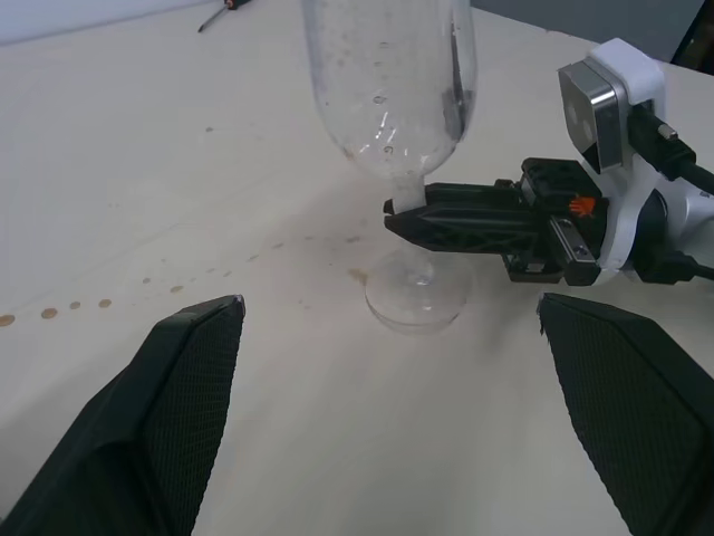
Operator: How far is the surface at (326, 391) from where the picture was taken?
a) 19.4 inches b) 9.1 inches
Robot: b
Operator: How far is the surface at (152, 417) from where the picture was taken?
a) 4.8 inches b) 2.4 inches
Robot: b
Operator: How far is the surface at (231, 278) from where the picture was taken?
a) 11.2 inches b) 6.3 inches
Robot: a
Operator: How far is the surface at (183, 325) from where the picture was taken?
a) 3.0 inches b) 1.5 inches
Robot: a
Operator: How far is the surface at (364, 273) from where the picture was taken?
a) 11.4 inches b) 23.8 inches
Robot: a
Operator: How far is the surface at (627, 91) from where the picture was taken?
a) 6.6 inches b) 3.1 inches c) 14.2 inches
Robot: a
